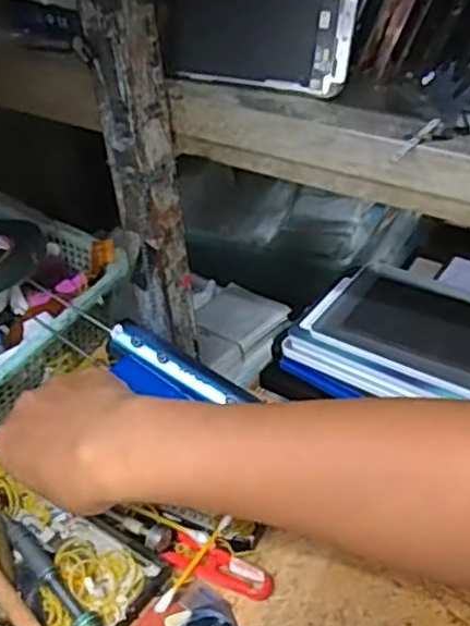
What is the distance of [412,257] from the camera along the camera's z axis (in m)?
0.667

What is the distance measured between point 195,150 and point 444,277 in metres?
0.272

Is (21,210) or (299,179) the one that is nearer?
(299,179)

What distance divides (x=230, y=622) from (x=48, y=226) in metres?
0.348

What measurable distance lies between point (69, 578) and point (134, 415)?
127 mm

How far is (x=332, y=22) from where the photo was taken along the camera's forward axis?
1.304ft

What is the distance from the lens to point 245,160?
430mm

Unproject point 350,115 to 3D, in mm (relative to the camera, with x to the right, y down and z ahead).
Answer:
(61, -104, 391)

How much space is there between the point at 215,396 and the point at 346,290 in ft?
0.500

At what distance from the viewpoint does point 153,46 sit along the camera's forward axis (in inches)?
15.84

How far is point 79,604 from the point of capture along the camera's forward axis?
1.379 feet

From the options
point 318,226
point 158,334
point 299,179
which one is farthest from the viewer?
point 318,226

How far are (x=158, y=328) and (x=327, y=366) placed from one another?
0.127 metres

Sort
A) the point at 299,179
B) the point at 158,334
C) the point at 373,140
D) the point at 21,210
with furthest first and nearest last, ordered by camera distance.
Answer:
1. the point at 21,210
2. the point at 158,334
3. the point at 299,179
4. the point at 373,140

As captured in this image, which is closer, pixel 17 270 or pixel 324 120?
pixel 324 120

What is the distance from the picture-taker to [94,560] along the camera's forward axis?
0.441m

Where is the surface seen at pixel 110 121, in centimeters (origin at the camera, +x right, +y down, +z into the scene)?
(-7.0, -10.8, 42.1)

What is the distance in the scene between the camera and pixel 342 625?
16.08 inches

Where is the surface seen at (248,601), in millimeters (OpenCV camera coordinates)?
(8, 171, 422)

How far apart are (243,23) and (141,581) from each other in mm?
334

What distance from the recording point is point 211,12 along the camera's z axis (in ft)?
1.393

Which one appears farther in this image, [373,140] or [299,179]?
[299,179]

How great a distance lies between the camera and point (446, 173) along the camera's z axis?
0.366 m
